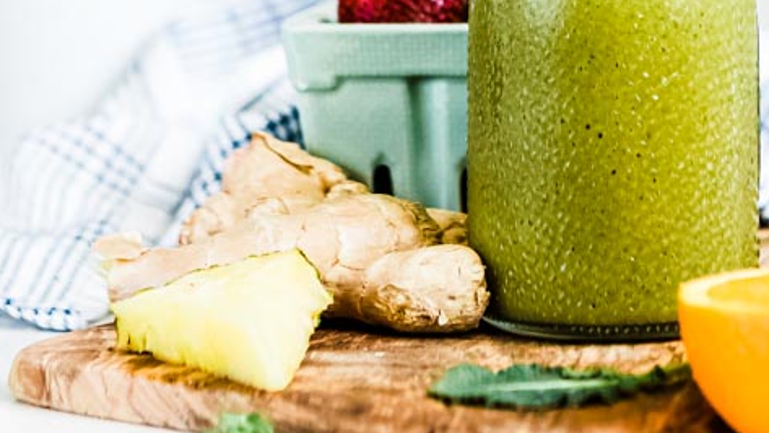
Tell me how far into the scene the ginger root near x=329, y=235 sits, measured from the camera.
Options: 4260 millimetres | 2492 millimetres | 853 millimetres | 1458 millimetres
853 millimetres
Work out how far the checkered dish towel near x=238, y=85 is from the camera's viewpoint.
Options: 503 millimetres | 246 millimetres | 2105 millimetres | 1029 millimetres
1029 millimetres
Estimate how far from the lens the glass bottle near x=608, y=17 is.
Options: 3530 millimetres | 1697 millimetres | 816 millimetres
816 millimetres
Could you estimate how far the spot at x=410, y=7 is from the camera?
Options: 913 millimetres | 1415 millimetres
913 millimetres
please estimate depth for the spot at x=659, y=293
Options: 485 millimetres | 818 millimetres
818 millimetres
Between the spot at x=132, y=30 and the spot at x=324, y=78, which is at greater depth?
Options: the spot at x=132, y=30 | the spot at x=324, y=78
the spot at x=132, y=30
